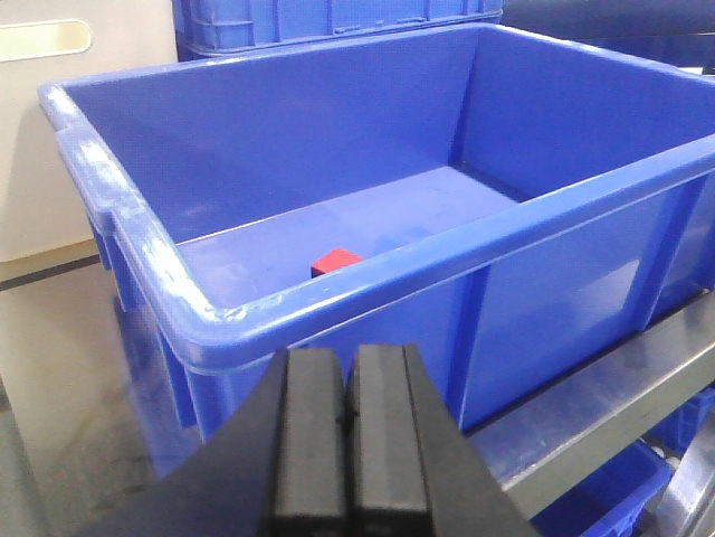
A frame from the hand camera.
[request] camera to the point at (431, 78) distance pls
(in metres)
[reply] 0.619
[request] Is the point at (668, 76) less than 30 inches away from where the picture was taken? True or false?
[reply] true
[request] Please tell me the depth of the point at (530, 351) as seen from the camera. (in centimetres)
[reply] 34.5
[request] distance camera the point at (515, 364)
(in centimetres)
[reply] 34.2
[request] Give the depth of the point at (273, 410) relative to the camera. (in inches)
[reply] 3.6
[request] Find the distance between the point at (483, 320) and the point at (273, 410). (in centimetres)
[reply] 22.1
